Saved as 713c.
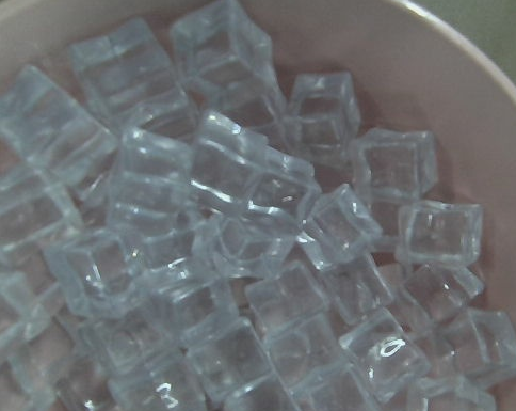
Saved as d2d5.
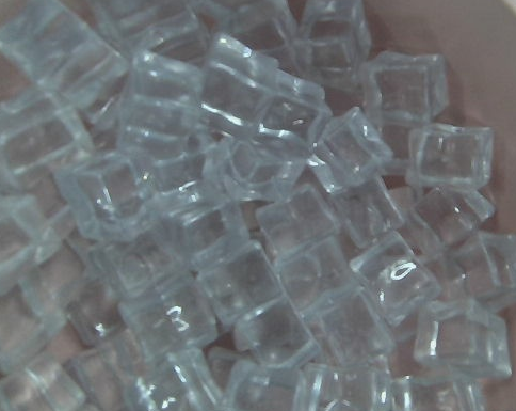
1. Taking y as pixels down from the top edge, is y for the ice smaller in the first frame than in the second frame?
no
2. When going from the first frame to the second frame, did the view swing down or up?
down
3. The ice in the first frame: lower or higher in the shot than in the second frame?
lower
